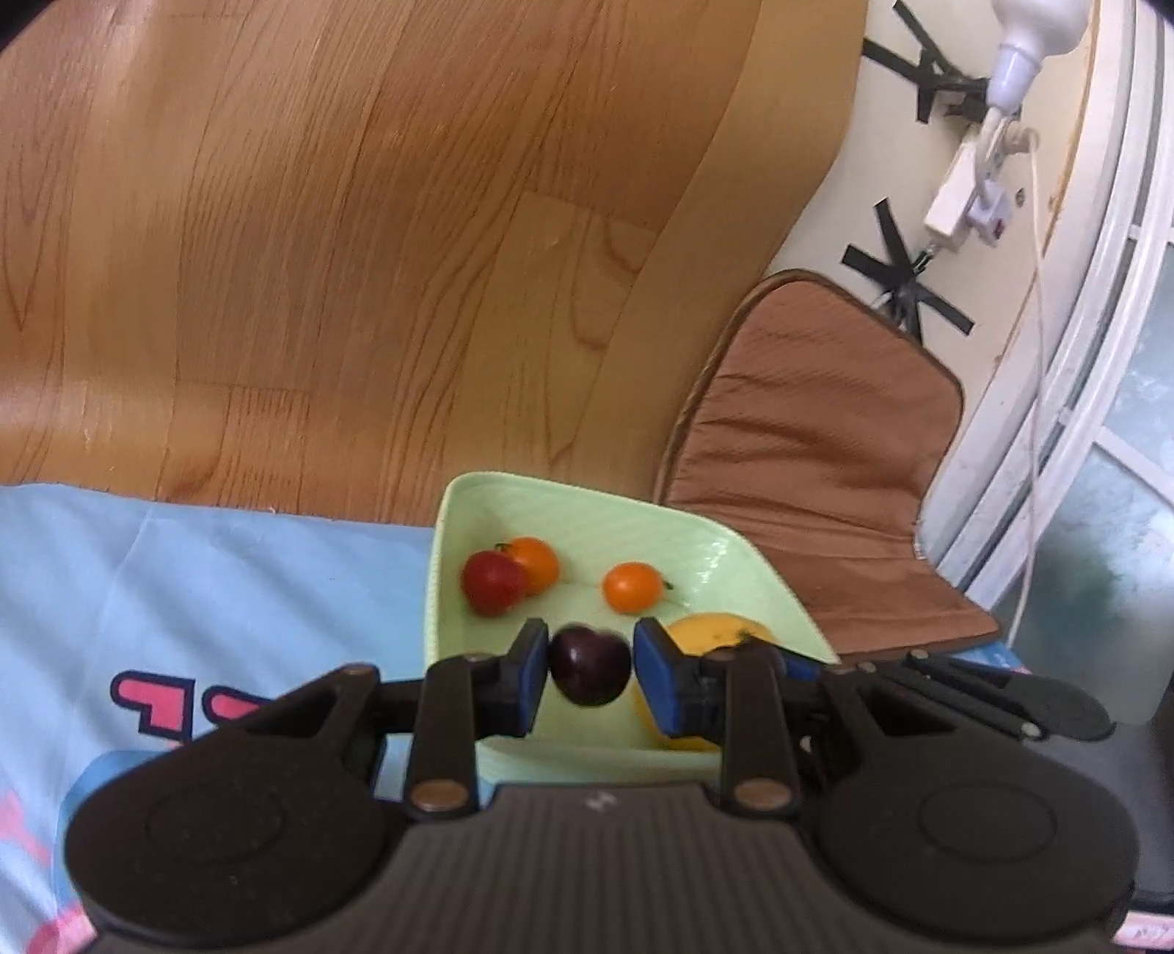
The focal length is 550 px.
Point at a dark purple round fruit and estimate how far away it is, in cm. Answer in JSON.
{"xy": [591, 672], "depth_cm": 14.3}
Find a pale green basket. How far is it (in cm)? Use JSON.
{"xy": [441, 558], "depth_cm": 20.7}
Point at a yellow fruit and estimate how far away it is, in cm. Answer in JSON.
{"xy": [716, 632], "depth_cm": 20.9}
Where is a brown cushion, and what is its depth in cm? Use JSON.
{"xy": [815, 456], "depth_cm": 45.2}
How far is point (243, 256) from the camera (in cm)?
22.7
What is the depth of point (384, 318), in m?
0.284
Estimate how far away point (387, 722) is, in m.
0.090
